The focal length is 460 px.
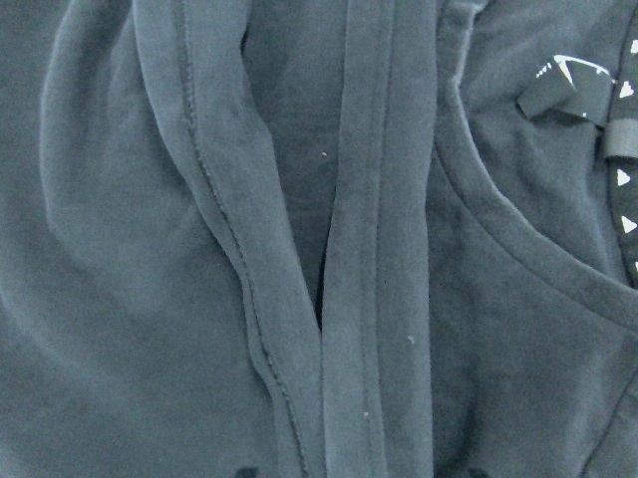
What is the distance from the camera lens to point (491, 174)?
19.6 cm

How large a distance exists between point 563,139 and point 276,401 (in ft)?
0.52

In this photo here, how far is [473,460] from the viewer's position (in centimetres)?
17.9

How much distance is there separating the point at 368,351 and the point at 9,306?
0.525 feet

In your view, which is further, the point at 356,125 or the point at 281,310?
the point at 356,125

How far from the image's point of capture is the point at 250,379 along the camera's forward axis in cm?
19.1

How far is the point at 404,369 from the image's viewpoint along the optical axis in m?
0.17

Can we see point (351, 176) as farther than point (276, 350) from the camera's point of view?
Yes

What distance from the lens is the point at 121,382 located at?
19.5 centimetres

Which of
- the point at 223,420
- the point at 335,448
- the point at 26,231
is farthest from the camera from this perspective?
the point at 26,231

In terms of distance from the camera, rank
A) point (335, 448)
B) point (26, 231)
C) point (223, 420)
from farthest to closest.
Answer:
1. point (26, 231)
2. point (223, 420)
3. point (335, 448)

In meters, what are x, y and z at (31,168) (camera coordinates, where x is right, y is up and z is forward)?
(-0.140, 0.033, 0.222)

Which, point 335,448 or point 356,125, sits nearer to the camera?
point 335,448

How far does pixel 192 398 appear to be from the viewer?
0.19m

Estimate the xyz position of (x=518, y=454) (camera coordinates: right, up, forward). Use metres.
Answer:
(0.075, -0.082, 0.174)

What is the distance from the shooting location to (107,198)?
21.3cm

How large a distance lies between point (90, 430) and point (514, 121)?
0.728 feet

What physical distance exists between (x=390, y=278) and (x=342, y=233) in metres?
0.03

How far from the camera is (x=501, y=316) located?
0.18m

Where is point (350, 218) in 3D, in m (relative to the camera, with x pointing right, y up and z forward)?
(0.012, 0.008, 0.191)

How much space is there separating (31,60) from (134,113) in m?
0.06

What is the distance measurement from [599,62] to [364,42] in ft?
0.33

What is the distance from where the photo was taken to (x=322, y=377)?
175 mm
